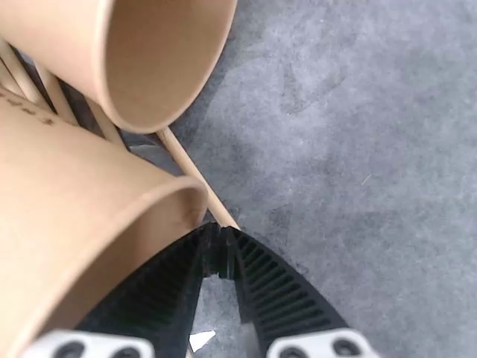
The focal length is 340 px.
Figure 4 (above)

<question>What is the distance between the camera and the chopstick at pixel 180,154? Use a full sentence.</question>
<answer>The estimated depth of the chopstick at pixel 180,154 from the camera is 137 mm.</answer>
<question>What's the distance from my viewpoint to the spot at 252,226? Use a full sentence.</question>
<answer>In this image, the depth of the spot at 252,226 is roughly 137 mm.</answer>
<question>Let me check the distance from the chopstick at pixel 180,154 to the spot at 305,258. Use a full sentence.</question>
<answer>A string stretched from the chopstick at pixel 180,154 to the spot at 305,258 would measure 66 mm.</answer>
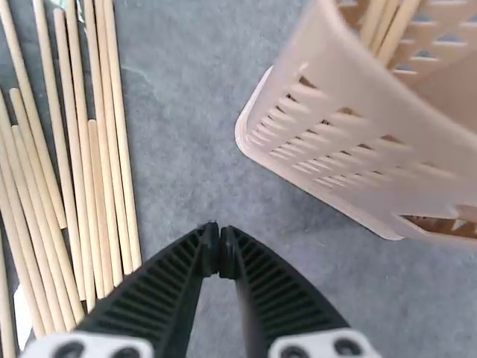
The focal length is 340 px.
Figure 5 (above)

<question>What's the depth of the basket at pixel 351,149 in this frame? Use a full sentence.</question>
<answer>The distance between the lens and the basket at pixel 351,149 is 127 mm.</answer>
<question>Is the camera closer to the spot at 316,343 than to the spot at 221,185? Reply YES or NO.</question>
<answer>YES</answer>
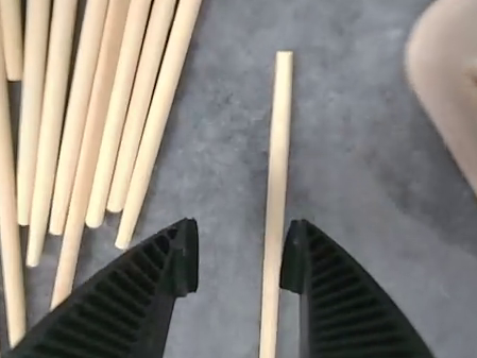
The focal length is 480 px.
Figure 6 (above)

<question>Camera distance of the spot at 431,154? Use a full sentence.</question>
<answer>The picture puts the spot at 431,154 at a depth of 158 mm.</answer>
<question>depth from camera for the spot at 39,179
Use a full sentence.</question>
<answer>The camera depth at the spot at 39,179 is 148 mm.</answer>
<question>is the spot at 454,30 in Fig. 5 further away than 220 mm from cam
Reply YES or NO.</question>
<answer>NO</answer>
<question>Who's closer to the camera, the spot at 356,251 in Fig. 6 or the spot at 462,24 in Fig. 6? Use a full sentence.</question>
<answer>In the comparison between the spot at 356,251 in Fig. 6 and the spot at 462,24 in Fig. 6, the closer to the camera is the spot at 462,24 in Fig. 6.</answer>
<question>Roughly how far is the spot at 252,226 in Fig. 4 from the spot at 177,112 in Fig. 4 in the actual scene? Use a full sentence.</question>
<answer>A straight line from the spot at 252,226 in Fig. 4 to the spot at 177,112 in Fig. 4 would be 54 mm long.</answer>
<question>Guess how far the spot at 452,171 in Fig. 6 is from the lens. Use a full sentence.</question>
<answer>The range from the camera to the spot at 452,171 in Fig. 6 is 160 mm.</answer>
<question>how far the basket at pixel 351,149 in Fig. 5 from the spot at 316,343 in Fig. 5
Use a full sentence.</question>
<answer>The vector from the basket at pixel 351,149 in Fig. 5 to the spot at 316,343 in Fig. 5 has a length of 75 mm.</answer>
